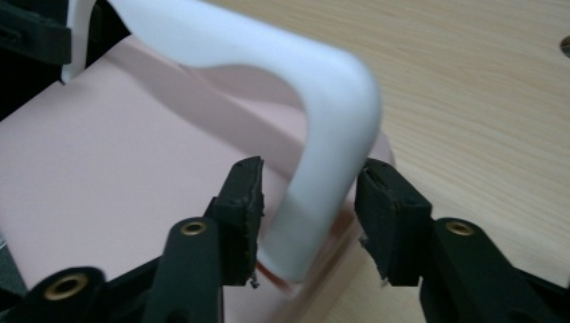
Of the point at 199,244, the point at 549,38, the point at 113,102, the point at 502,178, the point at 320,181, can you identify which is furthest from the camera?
the point at 549,38

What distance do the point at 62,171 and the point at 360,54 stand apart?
0.333m

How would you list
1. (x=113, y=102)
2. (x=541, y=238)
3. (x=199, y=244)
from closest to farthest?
(x=199, y=244) < (x=113, y=102) < (x=541, y=238)

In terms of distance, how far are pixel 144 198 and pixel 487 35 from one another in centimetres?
40.7

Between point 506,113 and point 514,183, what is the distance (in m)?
0.078

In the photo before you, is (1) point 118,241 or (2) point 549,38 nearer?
(1) point 118,241

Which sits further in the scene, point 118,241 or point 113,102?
point 113,102

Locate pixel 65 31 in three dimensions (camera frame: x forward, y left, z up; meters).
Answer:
(0.162, 0.122, 0.073)

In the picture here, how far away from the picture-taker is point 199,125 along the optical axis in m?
0.177

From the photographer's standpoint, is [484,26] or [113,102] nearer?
[113,102]

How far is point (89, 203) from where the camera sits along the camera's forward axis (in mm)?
137

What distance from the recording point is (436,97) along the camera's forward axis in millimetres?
312

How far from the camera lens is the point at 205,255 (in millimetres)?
58

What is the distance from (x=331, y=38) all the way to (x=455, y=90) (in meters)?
0.171

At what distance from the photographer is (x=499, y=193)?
24.9 cm

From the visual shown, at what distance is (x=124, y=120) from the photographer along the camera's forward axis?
0.182 meters

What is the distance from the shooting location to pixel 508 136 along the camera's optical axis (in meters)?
0.274

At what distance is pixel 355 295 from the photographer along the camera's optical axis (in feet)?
0.753

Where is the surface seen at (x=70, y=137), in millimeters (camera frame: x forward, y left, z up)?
(178, 131, 15)

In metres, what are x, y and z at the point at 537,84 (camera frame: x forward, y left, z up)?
(0.297, -0.260, 0.080)

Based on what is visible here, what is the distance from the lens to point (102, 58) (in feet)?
0.685

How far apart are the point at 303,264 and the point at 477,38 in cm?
38.0
